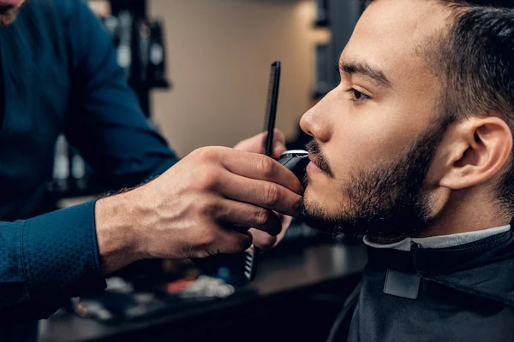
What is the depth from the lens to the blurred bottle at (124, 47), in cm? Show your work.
Edges: (127, 11), (126, 74)
Real span across the line of sight ≈ 32.5 cm
Span in pixels = √((127 - 126)² + (74 - 11)²) = 63 px
Focal length ≈ 550 px
Depth = focal length · real span / span in pixels = 550 · 32.5 / 63 = 283.7 cm
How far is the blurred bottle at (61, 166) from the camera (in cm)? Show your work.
Edges: (61, 135), (60, 191)
Real span across the line of sight ≈ 27.6 cm
Span in pixels = √((61 - 60)² + (191 - 135)²) = 56 px
Depth = focal length · real span / span in pixels = 550 · 27.6 / 56 = 271.1 cm
